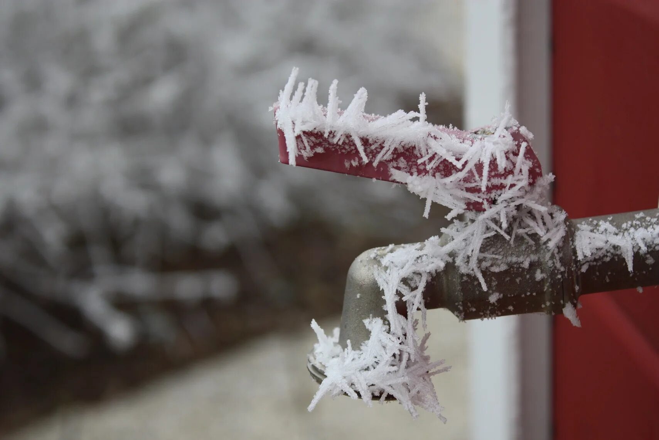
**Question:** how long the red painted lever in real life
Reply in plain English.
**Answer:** Somewhere around 9.0cm.

